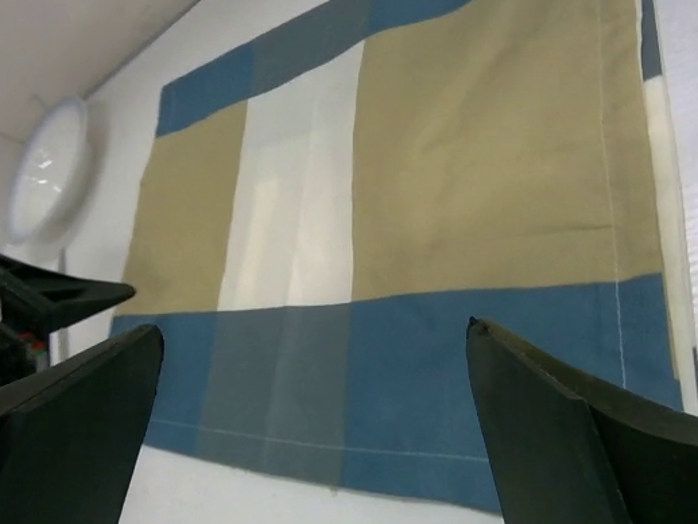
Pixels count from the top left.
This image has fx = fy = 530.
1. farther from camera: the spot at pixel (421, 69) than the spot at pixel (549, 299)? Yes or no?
Yes
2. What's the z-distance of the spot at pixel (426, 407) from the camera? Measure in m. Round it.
About 0.29 m
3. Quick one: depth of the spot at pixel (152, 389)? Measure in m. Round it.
About 0.14 m
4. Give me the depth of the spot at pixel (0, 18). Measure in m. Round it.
About 0.65 m
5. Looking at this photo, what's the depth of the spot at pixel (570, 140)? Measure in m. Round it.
About 0.28 m
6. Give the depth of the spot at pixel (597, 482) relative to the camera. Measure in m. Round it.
About 0.08 m
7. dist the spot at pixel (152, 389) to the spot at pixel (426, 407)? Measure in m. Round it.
About 0.18 m
